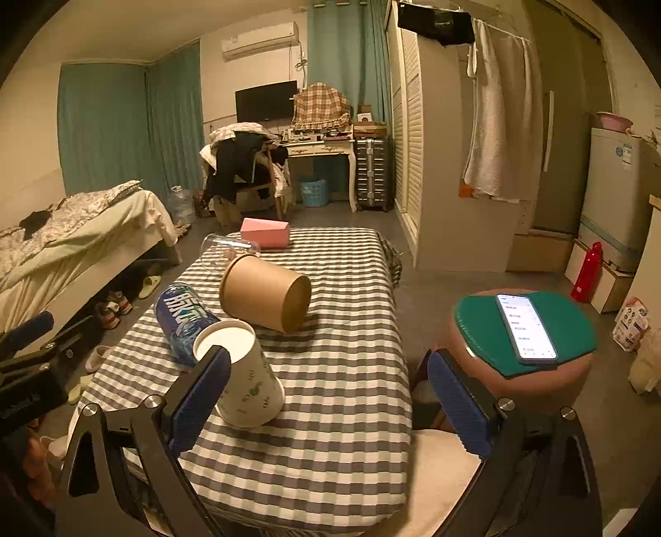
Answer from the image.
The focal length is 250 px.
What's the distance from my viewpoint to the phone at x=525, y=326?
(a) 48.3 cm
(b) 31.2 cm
b

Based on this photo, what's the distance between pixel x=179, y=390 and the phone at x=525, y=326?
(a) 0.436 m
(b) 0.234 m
a

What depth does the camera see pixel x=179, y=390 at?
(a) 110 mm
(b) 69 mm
b

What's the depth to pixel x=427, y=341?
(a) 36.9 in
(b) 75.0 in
a

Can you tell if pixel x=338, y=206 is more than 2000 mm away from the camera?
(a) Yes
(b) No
a

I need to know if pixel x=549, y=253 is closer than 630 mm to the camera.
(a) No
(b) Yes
a

